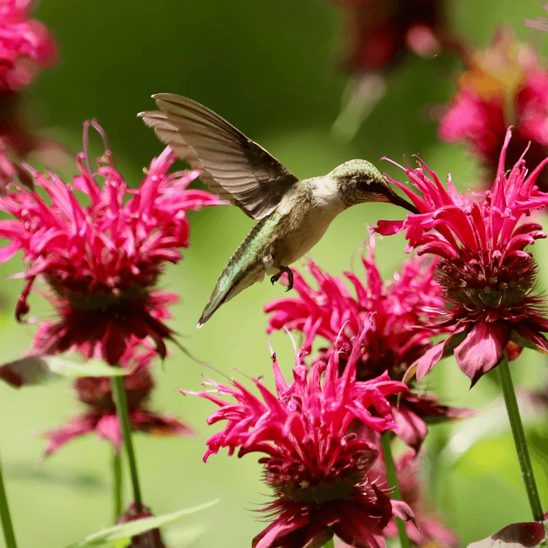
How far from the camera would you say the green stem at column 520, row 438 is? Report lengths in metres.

roughly 0.340 m

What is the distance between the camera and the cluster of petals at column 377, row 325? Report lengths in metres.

roughly 0.400 m

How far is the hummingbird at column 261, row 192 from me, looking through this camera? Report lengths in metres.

roughly 0.428 m

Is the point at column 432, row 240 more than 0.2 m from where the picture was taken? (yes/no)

yes

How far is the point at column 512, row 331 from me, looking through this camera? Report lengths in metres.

roughly 0.351 m

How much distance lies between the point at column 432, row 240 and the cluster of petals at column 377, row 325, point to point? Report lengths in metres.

roughly 0.050 m

